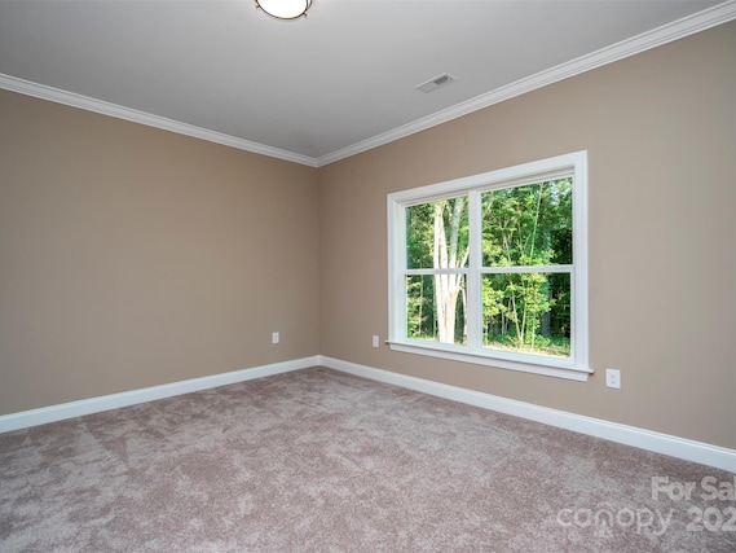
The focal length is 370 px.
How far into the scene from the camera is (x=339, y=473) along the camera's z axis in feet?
7.03

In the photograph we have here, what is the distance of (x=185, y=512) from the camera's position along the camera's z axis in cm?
180

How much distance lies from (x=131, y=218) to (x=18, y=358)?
4.47 feet

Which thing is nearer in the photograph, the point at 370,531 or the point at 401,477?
the point at 370,531

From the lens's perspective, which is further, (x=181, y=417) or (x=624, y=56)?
(x=181, y=417)

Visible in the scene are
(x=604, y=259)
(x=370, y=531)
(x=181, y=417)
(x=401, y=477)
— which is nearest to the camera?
(x=370, y=531)

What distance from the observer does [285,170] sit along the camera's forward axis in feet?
14.9

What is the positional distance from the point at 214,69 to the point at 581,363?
3388 mm

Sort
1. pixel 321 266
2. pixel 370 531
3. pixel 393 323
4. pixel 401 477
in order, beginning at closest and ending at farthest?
pixel 370 531 < pixel 401 477 < pixel 393 323 < pixel 321 266

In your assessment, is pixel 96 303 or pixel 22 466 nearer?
pixel 22 466

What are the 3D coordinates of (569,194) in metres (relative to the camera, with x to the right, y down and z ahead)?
(1.53, -0.62, 2.82)

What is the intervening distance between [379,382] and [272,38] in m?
3.18

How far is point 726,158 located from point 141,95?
4107 mm

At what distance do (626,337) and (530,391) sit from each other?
0.80 meters

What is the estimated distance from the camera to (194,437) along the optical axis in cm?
266

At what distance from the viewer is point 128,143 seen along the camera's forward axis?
3380mm

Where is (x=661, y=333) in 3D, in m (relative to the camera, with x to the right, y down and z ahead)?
(1.85, 0.36, 2.34)

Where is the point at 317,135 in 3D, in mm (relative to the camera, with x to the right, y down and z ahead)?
(-535, -1493, 3960)

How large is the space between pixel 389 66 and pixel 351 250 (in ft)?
7.05

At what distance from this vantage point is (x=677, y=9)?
213 cm

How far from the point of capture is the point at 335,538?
1617 mm

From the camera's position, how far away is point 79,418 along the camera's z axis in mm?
3012

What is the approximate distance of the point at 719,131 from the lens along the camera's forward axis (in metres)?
2.15
